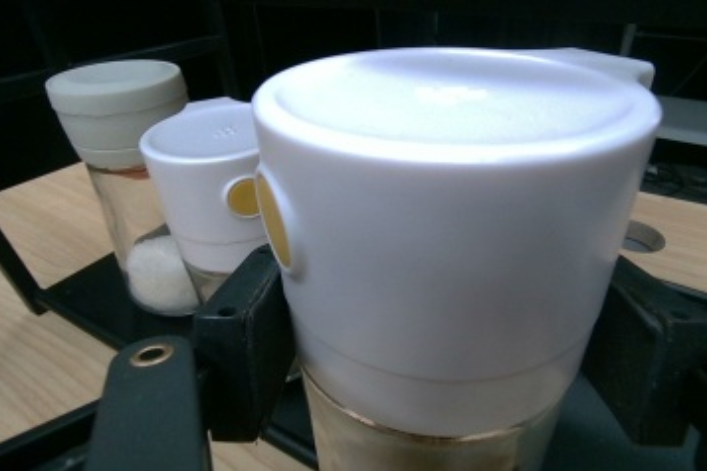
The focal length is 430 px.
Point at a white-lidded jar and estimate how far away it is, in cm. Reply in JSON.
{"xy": [440, 246], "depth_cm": 4.3}
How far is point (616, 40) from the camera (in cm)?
159.5
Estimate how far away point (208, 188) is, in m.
0.15
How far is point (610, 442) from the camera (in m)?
0.19
